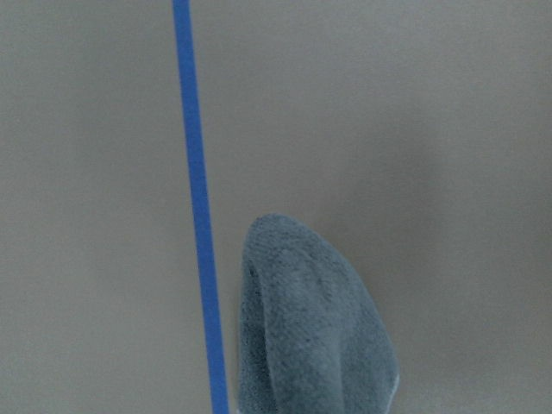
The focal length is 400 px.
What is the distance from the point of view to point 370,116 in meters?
0.221

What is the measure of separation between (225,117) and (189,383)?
157 millimetres

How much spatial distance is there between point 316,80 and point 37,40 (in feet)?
0.565

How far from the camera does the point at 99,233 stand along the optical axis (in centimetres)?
24.0

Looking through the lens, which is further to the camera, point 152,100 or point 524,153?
point 152,100

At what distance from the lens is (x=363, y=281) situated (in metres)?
0.222

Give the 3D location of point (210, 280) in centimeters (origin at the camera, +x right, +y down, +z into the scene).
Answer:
(-3.9, 4.4, 23.2)

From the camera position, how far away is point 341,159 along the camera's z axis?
0.223 meters

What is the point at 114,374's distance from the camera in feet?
0.786

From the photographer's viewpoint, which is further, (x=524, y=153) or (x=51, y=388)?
(x=51, y=388)

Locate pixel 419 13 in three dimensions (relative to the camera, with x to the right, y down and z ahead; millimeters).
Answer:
(78, -105, 217)

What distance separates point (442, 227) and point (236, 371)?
0.464 feet

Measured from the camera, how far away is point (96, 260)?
240mm

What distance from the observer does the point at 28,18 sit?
0.798 feet

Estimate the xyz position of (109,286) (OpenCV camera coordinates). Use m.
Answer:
(-0.100, 0.049, 0.239)

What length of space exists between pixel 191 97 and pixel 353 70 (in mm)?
94

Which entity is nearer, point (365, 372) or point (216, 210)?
point (365, 372)

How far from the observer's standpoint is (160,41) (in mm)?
234

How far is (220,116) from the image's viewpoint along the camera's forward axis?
0.231 metres

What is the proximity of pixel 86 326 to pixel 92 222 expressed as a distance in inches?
2.50

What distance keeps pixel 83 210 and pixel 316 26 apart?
0.573 feet
